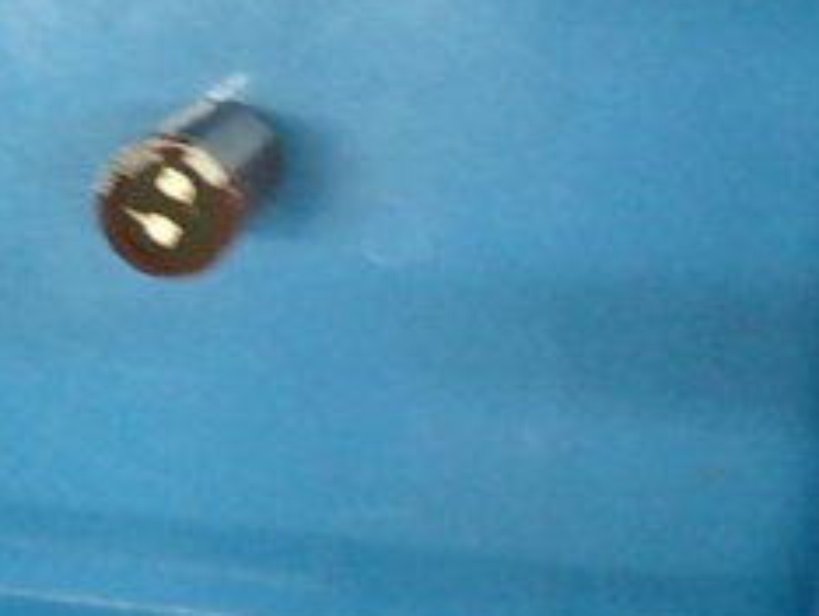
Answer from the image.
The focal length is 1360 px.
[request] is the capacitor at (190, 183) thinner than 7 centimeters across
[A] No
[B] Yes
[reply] B
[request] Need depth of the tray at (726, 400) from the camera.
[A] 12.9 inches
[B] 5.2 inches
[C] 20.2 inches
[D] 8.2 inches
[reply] A
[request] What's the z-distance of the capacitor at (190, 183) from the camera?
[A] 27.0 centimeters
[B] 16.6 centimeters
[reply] A
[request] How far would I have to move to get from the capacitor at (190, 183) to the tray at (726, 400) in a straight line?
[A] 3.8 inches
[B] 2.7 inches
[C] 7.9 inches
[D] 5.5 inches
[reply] D
